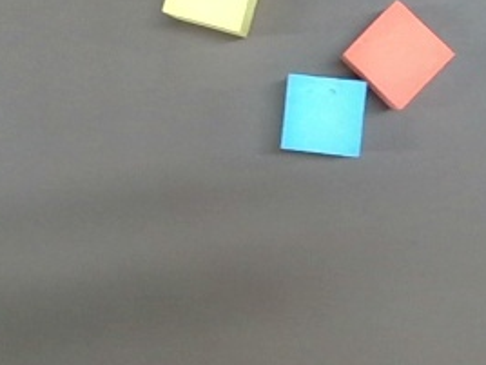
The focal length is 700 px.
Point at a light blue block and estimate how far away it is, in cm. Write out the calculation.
Pixel: (323, 106)
Opposite edges: (319, 154), (328, 76)
Apparent size = sqrt((328 - 319)^2 + (154 - 76)^2) = 79 px
Real size: about 6.0 cm
Depth = focal length * real size / apparent size = 700 * 6.0 / 79 = 53.2 cm
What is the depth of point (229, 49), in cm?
60.4
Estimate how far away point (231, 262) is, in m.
0.61
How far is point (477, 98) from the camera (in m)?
0.59
